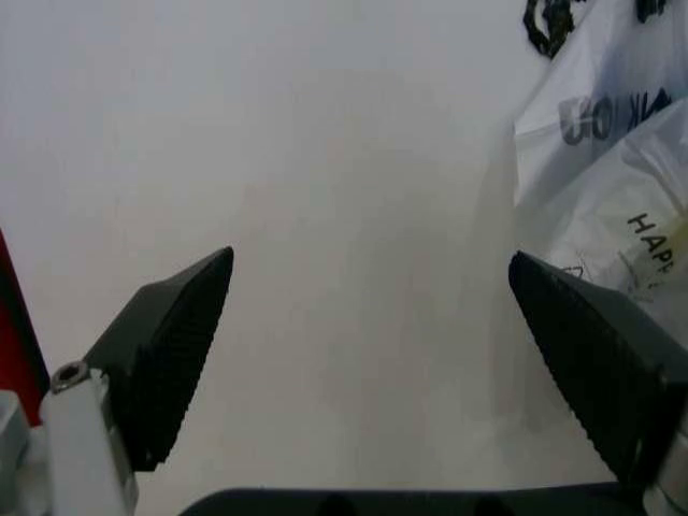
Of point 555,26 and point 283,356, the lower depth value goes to point 555,26.
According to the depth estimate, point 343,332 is 44.8 cm from the camera.
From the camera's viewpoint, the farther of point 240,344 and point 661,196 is point 240,344.
